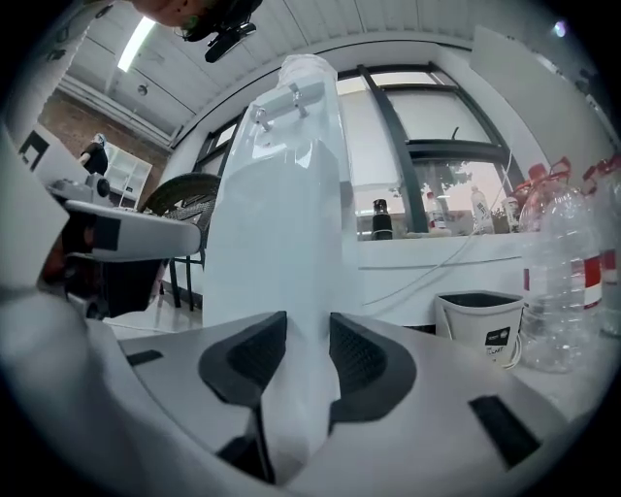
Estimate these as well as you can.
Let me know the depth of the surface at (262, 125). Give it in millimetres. 323 mm
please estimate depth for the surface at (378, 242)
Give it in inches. 18.8 in
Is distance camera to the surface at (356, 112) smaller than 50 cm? Nope
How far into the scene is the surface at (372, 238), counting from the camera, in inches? 26.9 in
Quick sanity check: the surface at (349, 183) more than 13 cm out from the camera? Yep
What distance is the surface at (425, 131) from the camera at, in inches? 28.9 in
